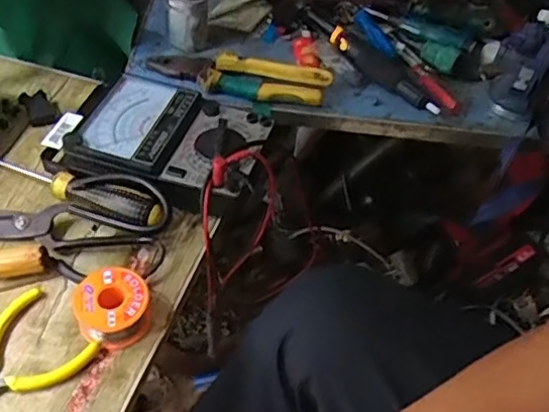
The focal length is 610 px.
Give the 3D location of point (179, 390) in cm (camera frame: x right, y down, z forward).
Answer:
(-14.3, 27.6, 91.5)

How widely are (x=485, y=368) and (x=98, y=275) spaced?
27.4 centimetres

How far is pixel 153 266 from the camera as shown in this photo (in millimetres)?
501

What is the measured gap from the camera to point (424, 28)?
74.0 centimetres

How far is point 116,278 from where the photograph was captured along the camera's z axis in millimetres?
460

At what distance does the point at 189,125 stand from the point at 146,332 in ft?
0.650

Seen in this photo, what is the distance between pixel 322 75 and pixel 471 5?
0.241 m

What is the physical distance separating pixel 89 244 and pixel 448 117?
1.335 ft

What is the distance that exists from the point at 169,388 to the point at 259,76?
1.643 ft

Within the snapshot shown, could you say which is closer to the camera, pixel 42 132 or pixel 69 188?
pixel 69 188

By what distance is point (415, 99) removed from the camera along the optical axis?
0.685 metres

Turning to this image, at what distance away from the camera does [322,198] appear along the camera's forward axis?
0.967 meters

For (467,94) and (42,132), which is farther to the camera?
(467,94)

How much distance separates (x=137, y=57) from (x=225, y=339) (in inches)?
16.60

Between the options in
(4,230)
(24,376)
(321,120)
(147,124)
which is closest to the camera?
(24,376)

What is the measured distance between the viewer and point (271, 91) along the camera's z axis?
2.129 feet

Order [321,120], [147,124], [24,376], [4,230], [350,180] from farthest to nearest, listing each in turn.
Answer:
[350,180] → [321,120] → [147,124] → [4,230] → [24,376]

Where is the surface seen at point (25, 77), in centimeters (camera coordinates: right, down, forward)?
(-26.7, -13.8, 64.6)

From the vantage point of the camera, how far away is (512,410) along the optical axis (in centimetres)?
33.2

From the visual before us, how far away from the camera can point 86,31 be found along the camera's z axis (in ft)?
2.326

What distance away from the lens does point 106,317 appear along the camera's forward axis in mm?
435

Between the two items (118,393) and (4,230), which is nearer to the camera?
(118,393)

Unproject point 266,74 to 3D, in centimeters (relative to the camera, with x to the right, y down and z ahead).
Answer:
(-0.8, -14.4, 67.5)
